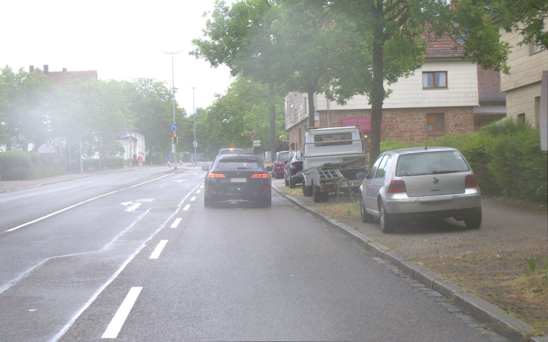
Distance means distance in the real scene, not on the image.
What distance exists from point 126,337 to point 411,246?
297 inches

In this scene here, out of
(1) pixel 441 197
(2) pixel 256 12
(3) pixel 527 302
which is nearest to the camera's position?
(3) pixel 527 302

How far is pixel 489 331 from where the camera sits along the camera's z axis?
24.5 ft

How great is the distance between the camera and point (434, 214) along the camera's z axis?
53.3 ft

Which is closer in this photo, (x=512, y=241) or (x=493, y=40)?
(x=512, y=241)

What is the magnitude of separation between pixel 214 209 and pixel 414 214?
1099cm

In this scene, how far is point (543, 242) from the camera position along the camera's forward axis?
14.0m

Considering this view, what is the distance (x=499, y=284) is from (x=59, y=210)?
17996 millimetres

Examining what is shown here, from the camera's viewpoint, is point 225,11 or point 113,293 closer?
point 113,293

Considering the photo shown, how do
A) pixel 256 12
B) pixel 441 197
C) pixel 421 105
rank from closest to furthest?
pixel 441 197 → pixel 256 12 → pixel 421 105

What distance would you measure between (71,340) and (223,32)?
27.7m

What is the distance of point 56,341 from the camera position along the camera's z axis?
790 centimetres

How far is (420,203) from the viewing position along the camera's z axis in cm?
1623

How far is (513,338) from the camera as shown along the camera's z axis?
26.4 ft

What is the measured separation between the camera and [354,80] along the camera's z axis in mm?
33773

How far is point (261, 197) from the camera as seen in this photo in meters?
26.6

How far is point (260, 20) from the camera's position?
109 ft

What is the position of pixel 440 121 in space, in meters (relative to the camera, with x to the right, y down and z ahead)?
(10.24, -2.79, 59.50)

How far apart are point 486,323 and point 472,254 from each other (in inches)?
168

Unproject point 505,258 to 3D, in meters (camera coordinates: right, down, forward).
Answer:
(2.97, 1.16, 12.44)

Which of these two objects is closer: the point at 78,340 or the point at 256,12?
the point at 78,340

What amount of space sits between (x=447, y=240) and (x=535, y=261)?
3.14m

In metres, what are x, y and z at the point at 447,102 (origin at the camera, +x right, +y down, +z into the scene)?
(10.59, -3.90, 59.01)
